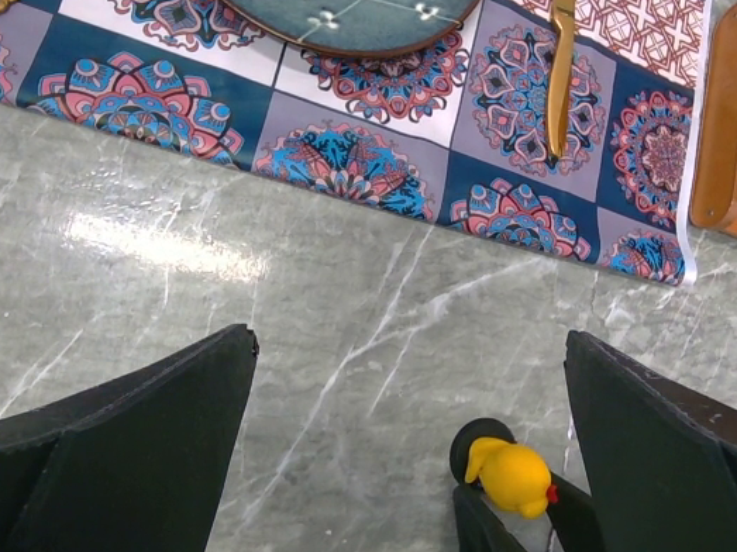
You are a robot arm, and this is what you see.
Estimate the toy @ <512, 475>'s real width, not how big it looks in the image.
A) 1.3 inches B) 2.9 inches C) 0.6 inches
Answer:
A)
how long is the thing, the toy @ <512, 475>
A) 1.8 inches B) 4.0 inches C) 5.8 inches D) 2.7 inches
Answer:
D)
